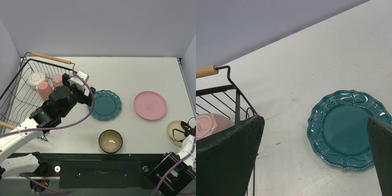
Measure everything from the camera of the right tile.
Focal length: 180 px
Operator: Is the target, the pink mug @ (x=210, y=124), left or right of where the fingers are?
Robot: Should be left.
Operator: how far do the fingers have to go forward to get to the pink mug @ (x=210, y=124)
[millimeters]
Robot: Roughly 93 mm ahead of the tips.
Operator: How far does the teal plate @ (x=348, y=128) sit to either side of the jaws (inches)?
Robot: Approximately 2.9 in to the right.
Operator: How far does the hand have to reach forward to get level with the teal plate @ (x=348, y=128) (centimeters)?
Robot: Approx. 14.2 cm.
